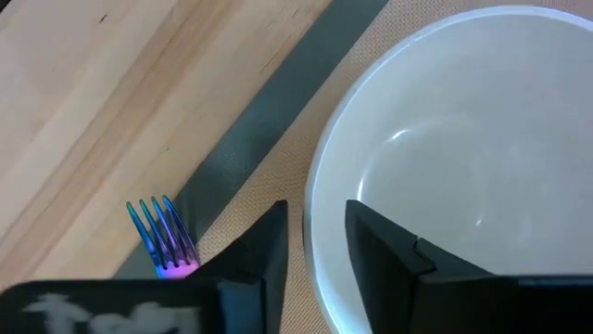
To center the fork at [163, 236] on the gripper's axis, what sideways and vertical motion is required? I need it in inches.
Left 3.3 in, then down 1.5 in.
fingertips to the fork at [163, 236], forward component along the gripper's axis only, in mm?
45 mm.
